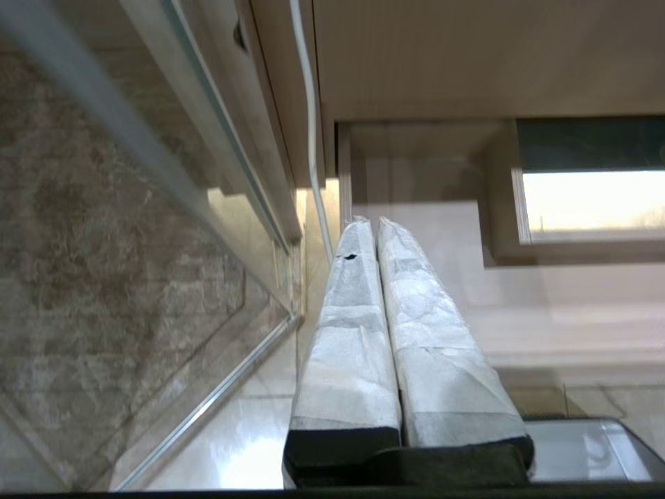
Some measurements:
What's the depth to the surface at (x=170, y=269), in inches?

37.5 in

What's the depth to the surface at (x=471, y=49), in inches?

19.2 in

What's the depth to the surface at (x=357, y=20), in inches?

17.4 in

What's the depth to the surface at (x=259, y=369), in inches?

36.2 in

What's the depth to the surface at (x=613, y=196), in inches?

31.9 in

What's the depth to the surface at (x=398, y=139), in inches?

28.4 in

